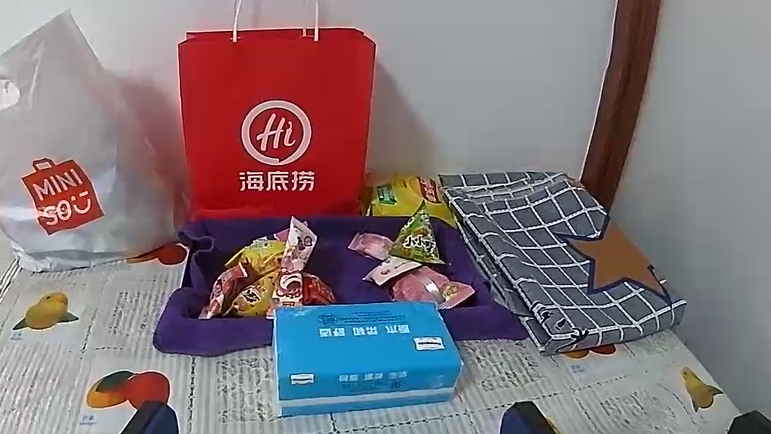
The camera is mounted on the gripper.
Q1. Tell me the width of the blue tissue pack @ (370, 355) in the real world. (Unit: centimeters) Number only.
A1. 9.2

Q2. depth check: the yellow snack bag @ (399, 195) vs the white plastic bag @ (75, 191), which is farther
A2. yellow snack bag

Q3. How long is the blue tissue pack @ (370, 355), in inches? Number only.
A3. 6.0

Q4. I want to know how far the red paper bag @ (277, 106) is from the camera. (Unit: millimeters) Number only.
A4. 513

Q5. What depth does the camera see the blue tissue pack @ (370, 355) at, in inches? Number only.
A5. 14.6

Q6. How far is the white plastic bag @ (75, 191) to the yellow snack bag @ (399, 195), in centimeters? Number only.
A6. 43.3

